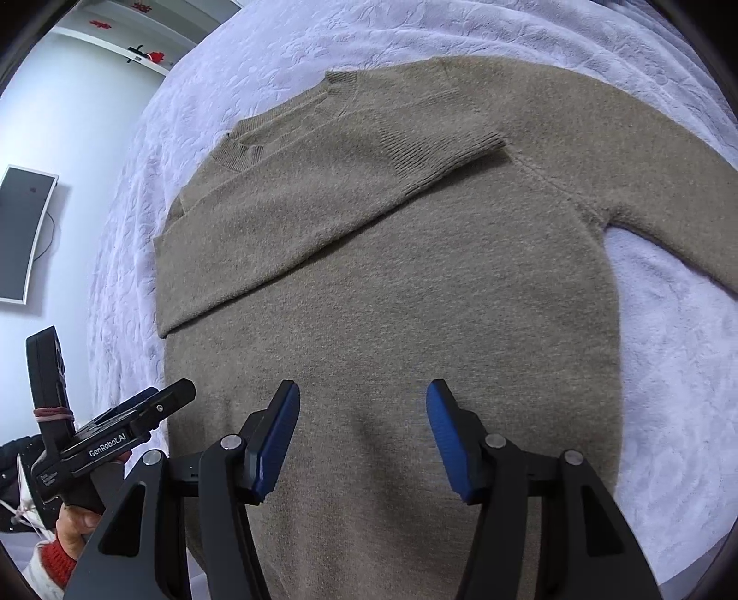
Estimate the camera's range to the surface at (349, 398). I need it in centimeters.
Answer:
16.8 cm
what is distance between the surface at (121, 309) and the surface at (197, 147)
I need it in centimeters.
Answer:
30.4 cm
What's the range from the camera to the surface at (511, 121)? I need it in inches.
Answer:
5.5 in
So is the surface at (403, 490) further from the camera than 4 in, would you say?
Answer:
Yes
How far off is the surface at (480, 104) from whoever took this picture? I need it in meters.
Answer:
0.151 m
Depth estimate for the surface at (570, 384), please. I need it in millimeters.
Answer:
113 mm
